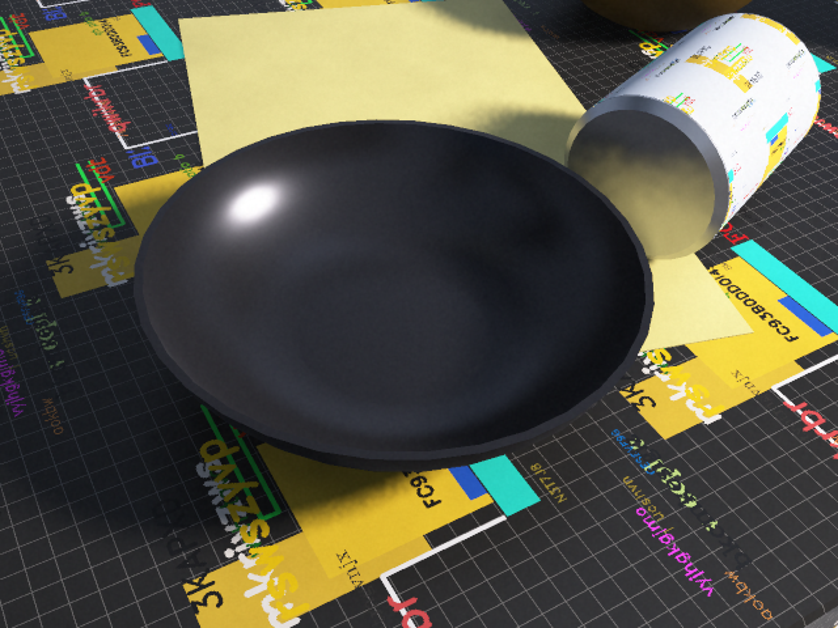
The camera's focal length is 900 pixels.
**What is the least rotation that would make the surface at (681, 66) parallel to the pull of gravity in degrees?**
about 76°

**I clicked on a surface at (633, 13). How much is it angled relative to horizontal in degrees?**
about 49°

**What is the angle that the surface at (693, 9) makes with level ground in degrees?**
about 58°

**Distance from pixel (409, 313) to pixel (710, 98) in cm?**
about 14.6cm

